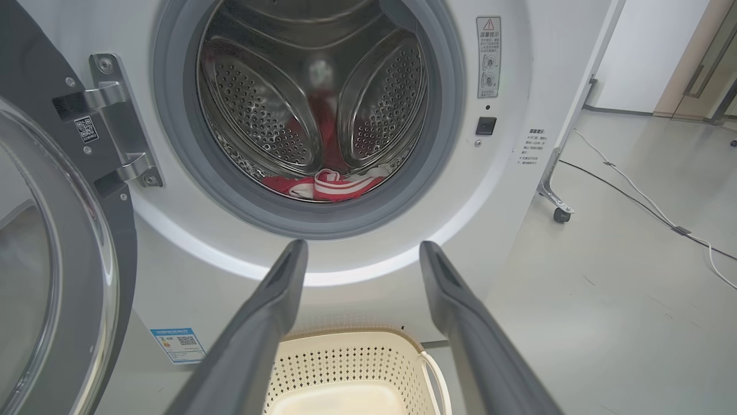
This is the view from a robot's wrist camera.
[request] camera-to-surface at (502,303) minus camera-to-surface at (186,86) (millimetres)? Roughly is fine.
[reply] 435 mm
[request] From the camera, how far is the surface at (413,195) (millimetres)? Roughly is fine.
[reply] 368 mm
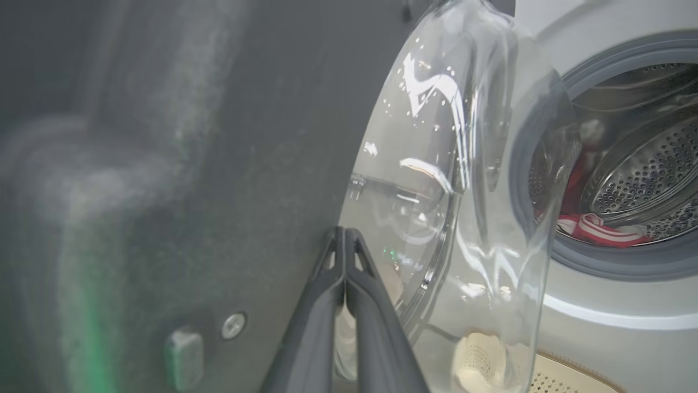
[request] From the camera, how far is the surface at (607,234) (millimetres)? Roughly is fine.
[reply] 430 mm
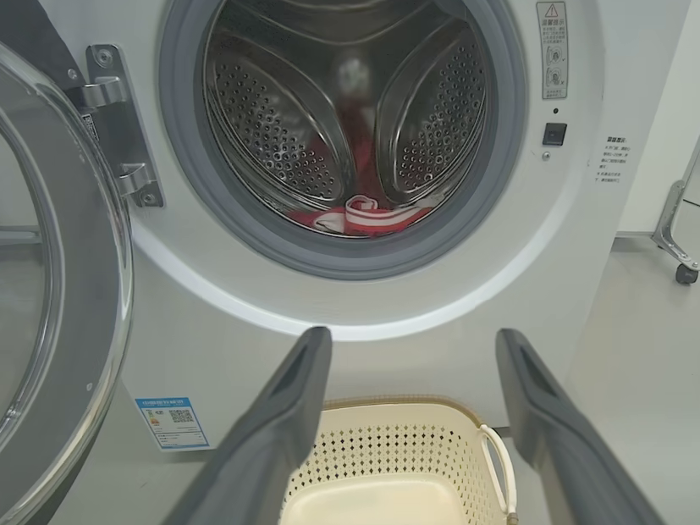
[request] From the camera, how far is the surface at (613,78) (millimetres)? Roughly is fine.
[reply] 342 mm
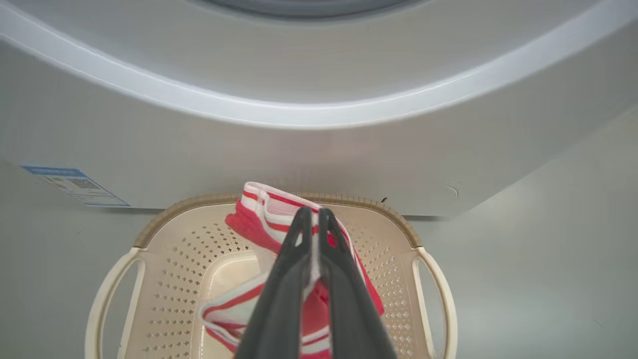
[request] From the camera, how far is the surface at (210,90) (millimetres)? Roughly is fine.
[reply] 184 mm
